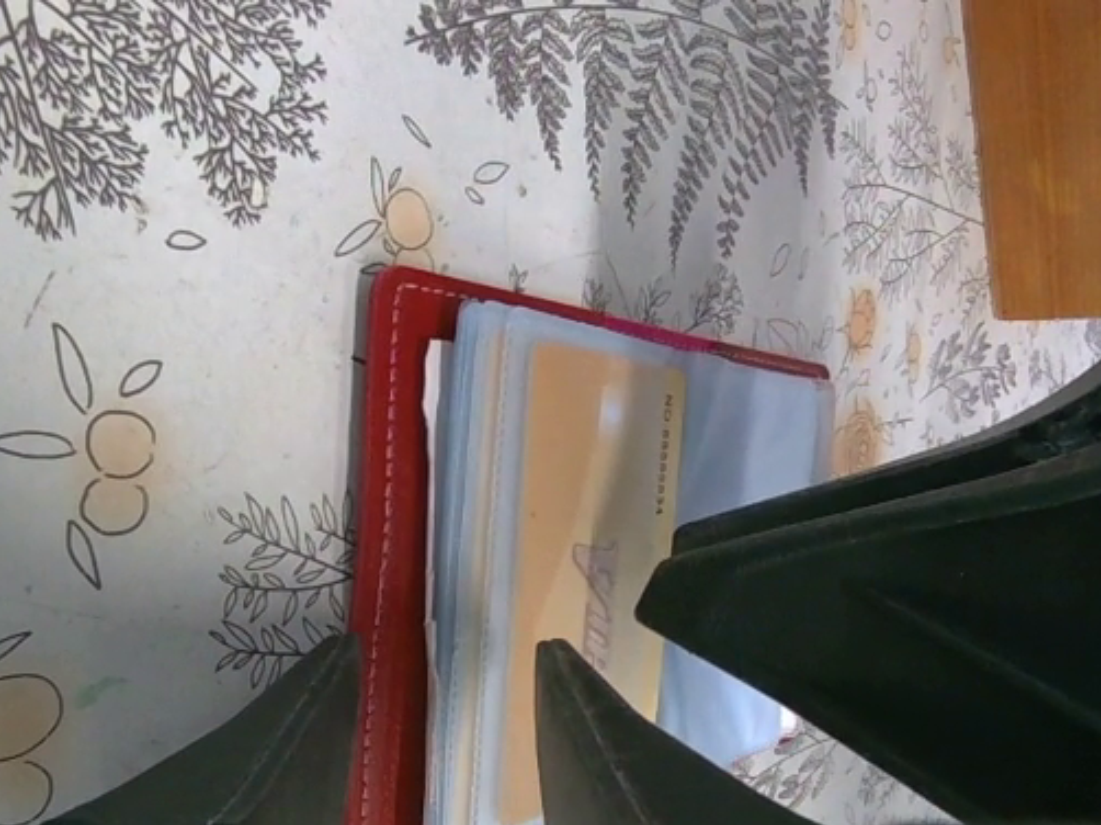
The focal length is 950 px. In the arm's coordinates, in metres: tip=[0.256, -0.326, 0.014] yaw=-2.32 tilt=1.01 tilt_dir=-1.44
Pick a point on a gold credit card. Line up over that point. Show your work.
Gold credit card: pixel (606, 404)
Where the gripper would land: (403, 643)
Offset right in the image ≈ 0.048 m
Offset up in the image ≈ 0.038 m
Image right, in the arm's axes = (cos(yaw), sin(yaw)) = (cos(-2.32), sin(-2.32)) = (-0.681, -0.732)
Image up, in the arm's axes = (-sin(yaw), cos(yaw)) = (0.732, -0.681)
Move = offset right × image right + offset up × image up = 0.048 × (-0.681, -0.732) + 0.038 × (0.732, -0.681) = (-0.005, -0.061) m
Target = tip + move = (0.256, -0.326) + (-0.005, -0.061) = (0.251, -0.387) m
Length of the move = √((-0.005)² + (-0.061)²) = 0.061 m
Lined up before moving (within 0.02 m)? 0.061 ≥ 0.02, so no
